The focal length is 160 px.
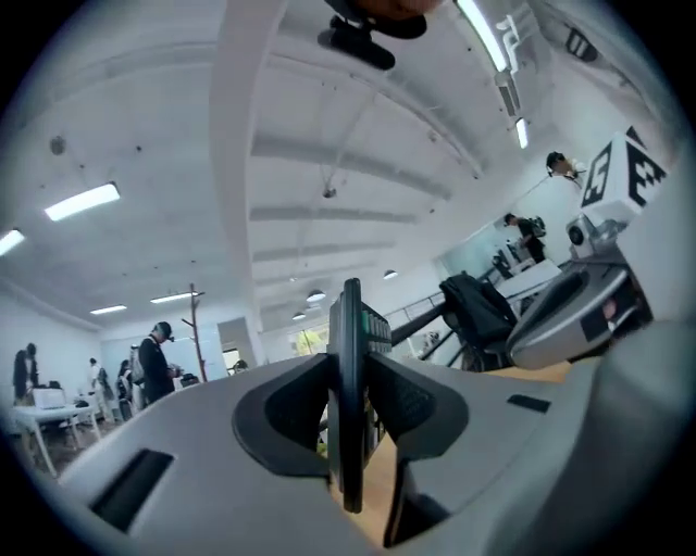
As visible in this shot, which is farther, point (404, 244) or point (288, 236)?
point (404, 244)

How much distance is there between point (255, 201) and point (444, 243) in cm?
652.0

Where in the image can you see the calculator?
(348, 403)

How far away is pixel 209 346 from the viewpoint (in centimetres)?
382.4

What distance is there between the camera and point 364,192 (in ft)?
12.409

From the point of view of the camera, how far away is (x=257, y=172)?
230.2 centimetres

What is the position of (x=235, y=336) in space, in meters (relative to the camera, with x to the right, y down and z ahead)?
(-3.821, 2.096, 4.860)

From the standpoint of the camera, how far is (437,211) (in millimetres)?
5624

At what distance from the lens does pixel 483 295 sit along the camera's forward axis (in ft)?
3.621

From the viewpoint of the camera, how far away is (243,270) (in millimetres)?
1902

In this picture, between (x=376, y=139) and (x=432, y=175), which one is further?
(x=432, y=175)

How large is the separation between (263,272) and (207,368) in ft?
11.342

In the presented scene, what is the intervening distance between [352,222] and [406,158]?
2235mm

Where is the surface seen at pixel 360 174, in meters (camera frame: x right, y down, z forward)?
(0.291, -2.144, 3.163)

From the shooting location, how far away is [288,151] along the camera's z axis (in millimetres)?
2071

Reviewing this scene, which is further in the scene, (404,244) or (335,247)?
(404,244)

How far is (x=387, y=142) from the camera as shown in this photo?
2.522m

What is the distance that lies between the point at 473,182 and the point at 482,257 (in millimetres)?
2970
